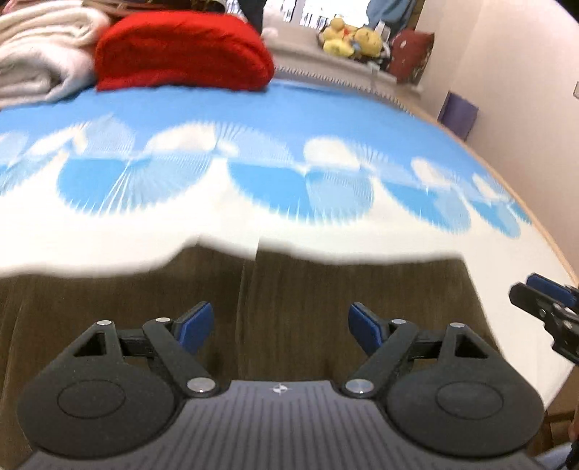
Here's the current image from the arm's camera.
- The spot at column 385, row 56 closer than 100 centimeters to the lens?
= No.
- Between the spot at column 385, row 56 and the spot at column 124, row 38, what's the distance (cm)? A rough figure will do. Just the number.
= 141
- The spot at column 468, row 162 is how far from the spot at column 457, row 106 (cm)? A rough figure will do. Just the number.
= 57
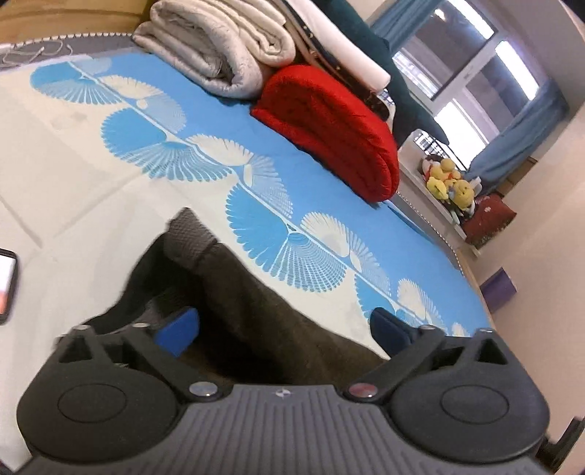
- The spot at column 374, row 22 closer than 96 centimeters to the lens?
= No.
- Between the spot at column 89, row 152 and the spot at column 374, row 22, what's the distance (cm)? A rough figure will do. Just the number.
= 199
- The spot at column 293, row 38 is how far from the spot at column 517, row 275 (cm)? A rough figure will do. Just the number.
= 190
